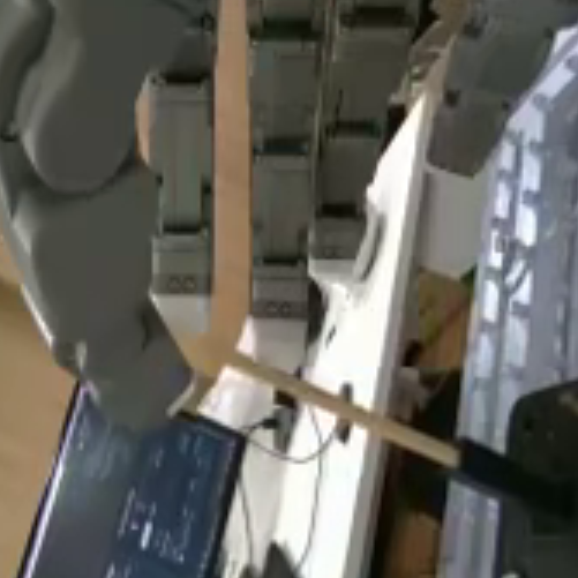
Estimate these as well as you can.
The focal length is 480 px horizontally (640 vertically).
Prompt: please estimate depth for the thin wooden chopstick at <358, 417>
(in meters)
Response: 0.171

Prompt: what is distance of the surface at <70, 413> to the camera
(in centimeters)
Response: 84.4

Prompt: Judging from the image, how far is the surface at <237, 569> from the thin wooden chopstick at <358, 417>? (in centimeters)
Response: 95.5

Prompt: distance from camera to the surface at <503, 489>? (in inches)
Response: 6.8

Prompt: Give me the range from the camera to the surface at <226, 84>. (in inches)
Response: 126.9

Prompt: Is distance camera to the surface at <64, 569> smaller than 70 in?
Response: yes

